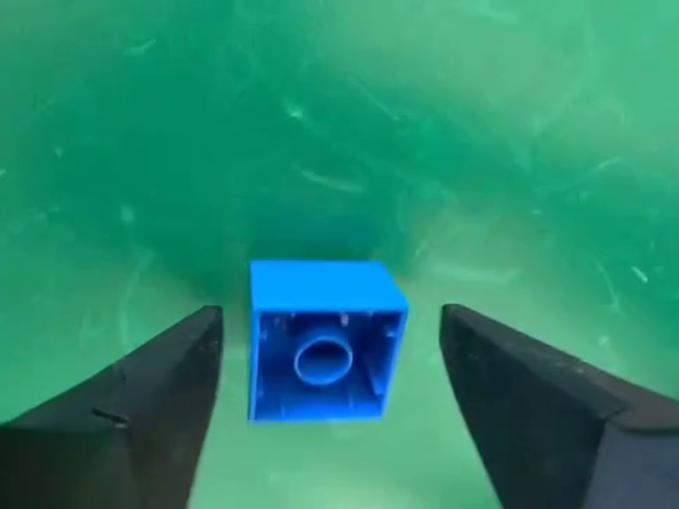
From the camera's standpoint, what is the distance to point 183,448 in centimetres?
7.7

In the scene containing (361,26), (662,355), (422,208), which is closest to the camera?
(361,26)

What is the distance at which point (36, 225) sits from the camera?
0.097 m

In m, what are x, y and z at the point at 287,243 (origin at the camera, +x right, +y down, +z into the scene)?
(-0.013, -0.003, 0.110)

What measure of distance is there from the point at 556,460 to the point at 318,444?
87mm

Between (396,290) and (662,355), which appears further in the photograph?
(662,355)

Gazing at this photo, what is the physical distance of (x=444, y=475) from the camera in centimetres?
16.1

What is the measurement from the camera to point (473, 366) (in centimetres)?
9.4

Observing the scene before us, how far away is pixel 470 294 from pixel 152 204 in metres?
0.084

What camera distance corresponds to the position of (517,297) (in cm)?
13.0

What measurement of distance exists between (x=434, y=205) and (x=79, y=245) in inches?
3.28

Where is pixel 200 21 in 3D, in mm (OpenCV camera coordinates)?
(-27, -45, 86)

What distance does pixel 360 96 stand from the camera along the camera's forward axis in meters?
0.098

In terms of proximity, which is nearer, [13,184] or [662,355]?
[13,184]

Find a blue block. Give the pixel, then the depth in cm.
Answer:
[323, 341], 10.0 cm

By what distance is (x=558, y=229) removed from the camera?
12.2 centimetres

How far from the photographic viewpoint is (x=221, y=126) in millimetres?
95

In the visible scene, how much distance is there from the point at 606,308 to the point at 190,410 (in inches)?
4.63
